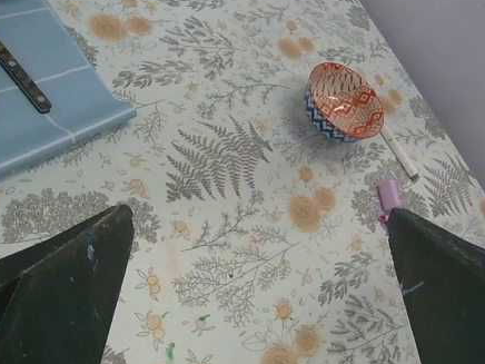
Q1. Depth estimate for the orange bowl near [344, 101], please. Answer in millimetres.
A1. About 611 millimetres

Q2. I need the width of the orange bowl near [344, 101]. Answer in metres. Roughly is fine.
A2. About 0.11 metres

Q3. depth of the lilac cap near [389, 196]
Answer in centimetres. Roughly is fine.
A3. About 57 centimetres

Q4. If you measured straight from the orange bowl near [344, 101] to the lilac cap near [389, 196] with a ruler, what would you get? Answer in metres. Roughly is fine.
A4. About 0.14 metres

